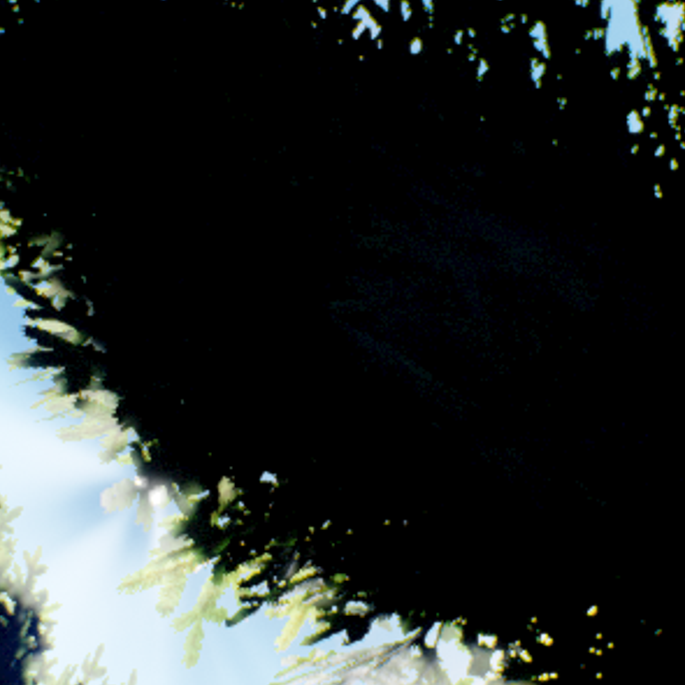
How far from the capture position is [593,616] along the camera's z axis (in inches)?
86.4

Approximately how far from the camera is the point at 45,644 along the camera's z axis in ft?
27.2

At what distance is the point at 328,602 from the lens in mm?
3762

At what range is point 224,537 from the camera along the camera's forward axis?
132 inches

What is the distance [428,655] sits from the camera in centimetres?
351

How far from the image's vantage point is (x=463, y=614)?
10.9ft
